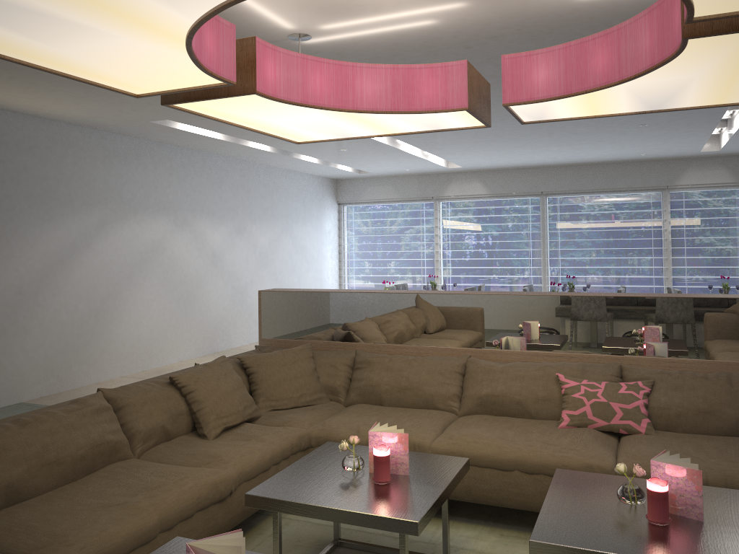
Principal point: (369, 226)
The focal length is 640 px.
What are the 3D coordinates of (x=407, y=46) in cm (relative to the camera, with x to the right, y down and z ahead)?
(23, -109, 386)

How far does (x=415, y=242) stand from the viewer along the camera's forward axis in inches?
425

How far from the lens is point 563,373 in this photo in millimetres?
3258

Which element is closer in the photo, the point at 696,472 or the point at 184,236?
the point at 696,472

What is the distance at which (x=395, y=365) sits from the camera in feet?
11.9

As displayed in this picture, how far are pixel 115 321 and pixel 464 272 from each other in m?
5.81

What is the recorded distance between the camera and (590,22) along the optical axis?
3492 mm

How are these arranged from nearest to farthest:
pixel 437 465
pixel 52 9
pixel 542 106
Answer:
pixel 52 9 < pixel 437 465 < pixel 542 106

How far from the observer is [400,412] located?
135 inches

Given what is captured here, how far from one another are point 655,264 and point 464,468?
7.88 metres

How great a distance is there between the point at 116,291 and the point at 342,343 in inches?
135

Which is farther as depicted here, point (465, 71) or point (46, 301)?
point (46, 301)

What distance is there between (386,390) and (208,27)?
2199 millimetres

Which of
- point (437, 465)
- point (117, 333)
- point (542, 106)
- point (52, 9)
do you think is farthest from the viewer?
point (117, 333)

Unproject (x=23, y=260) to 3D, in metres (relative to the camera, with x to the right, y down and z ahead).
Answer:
(-3.01, 0.30, 5.55)

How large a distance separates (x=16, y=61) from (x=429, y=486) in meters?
2.02

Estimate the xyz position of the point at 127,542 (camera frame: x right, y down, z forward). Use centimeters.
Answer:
(-79, 103, 208)

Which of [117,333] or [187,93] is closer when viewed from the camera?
[187,93]

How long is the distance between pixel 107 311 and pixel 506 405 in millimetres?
4573

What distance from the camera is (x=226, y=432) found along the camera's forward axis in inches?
123

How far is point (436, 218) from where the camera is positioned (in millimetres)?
10675

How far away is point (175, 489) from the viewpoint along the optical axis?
7.82ft

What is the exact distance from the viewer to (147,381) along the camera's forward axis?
3.24 meters
